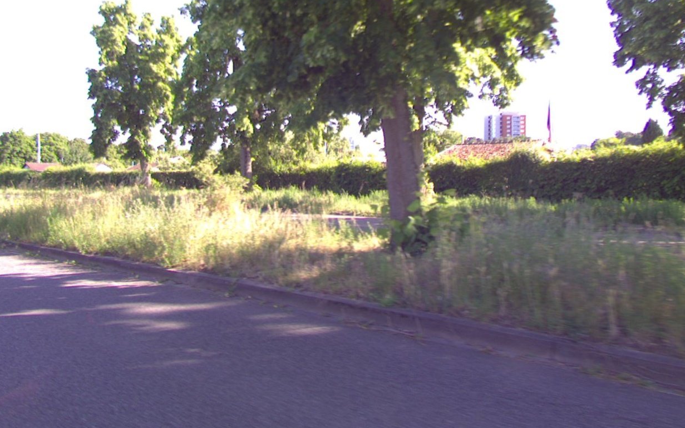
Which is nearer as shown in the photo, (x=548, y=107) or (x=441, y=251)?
(x=441, y=251)

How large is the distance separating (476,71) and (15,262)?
8.86 meters

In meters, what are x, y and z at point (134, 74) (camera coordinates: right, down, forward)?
(-14.85, -9.65, 38.30)

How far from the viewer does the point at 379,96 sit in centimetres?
719

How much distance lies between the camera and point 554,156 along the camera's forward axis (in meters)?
24.4

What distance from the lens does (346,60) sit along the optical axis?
20.5 ft

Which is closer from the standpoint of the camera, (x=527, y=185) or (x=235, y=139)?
(x=527, y=185)

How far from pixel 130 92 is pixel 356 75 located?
34.2 metres

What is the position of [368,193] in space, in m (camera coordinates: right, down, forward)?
(1.39, -1.10, 30.36)

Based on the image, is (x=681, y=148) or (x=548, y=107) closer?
(x=681, y=148)

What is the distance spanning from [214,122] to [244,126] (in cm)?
390

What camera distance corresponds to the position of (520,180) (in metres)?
25.2

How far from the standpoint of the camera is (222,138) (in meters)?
35.0

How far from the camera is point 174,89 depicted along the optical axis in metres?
33.9

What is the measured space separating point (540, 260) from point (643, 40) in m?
15.1

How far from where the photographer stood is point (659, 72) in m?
19.2

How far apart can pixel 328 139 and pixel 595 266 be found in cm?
2817

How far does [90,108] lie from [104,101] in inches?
154

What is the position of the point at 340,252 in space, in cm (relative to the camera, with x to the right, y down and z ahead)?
(-4, 59, 884)

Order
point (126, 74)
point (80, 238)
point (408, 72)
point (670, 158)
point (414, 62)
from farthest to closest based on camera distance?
1. point (126, 74)
2. point (670, 158)
3. point (80, 238)
4. point (408, 72)
5. point (414, 62)

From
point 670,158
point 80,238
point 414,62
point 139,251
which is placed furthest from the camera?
point 670,158

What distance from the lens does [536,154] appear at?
2493 cm

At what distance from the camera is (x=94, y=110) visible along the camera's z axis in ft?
128
